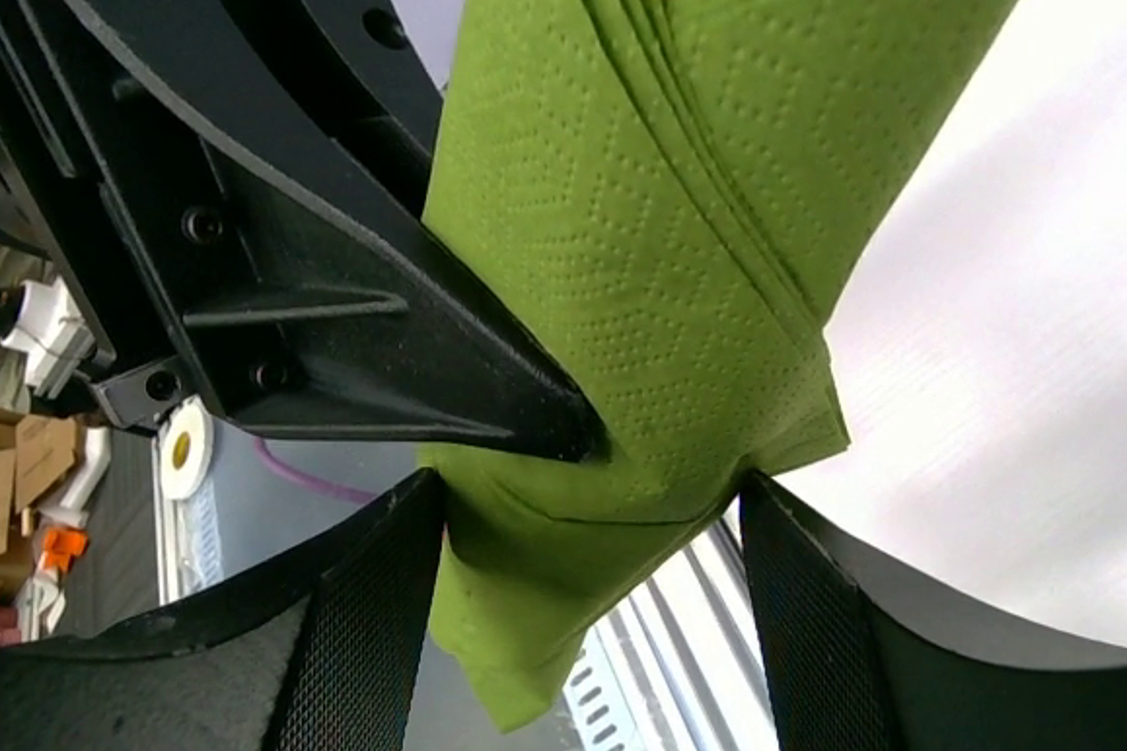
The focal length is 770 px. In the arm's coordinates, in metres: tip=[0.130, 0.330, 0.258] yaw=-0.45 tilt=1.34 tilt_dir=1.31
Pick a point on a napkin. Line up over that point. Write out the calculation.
Napkin: pixel (656, 224)
Spot straight below the gripper: (586, 490)
Offset right in the picture ≈ 0.057 m
Offset up in the picture ≈ 0.004 m
Picture right, in the arm's axes = (cos(yaw), sin(yaw)) = (cos(-0.45), sin(-0.45)) = (0.900, -0.435)
Picture up, in the arm's axes = (-sin(yaw), cos(yaw)) = (0.435, 0.900)
Move = offset right × picture right + offset up × picture up = 0.057 × (0.900, -0.435) + 0.004 × (0.435, 0.900) = (0.053, -0.021) m
New position = tip + move = (0.130, 0.330) + (0.053, -0.021) = (0.183, 0.309) m
Distance to move = √(0.053² + (-0.021)²) = 0.057 m
Lined up already (within 0.02 m)? 0.057 ≥ 0.02, so no
